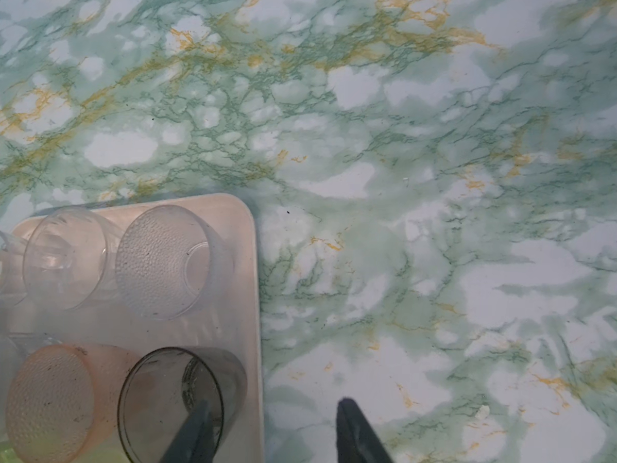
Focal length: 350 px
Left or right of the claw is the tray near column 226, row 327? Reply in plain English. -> From the hand's current position, the tray near column 226, row 327 is to the left.
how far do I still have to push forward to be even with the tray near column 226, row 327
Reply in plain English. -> Along the gripper's pointing direction, the tray near column 226, row 327 lies ahead of the fingertips by 6.5 inches.
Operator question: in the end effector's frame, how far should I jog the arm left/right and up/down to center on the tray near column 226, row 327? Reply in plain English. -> To line the gripper up with the tray near column 226, row 327 in its own frame, it should move 1.4 inches left and 4.8 inches down.
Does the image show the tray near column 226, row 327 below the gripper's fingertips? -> No.
